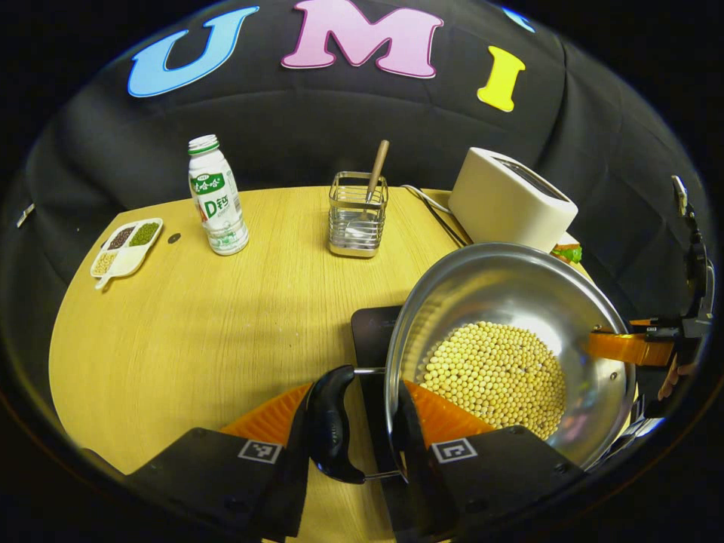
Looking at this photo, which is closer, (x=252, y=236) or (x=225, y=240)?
(x=225, y=240)

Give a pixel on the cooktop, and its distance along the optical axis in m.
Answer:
(372, 335), 0.203 m

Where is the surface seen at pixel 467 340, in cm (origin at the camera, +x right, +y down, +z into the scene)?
(9.7, 7.1, 19.9)

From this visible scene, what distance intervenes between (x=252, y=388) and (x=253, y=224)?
0.315m

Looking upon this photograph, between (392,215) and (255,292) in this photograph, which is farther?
(392,215)

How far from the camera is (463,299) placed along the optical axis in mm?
200

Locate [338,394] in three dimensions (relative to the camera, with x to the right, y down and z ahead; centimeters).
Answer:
(-1.2, 7.2, 11.0)

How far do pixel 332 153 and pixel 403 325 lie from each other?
1.782 ft

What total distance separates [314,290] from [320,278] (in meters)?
0.024

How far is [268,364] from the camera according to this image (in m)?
0.228

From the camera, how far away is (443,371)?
17.4 centimetres

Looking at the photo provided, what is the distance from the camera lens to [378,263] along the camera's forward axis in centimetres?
34.8

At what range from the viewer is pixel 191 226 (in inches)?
15.04

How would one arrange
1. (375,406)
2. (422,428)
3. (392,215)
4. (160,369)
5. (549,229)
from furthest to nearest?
(392,215)
(549,229)
(160,369)
(375,406)
(422,428)

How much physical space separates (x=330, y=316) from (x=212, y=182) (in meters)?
0.243

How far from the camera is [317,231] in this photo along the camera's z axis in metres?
0.394

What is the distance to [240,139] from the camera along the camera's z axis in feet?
1.417

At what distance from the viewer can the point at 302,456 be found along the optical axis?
0.200 ft
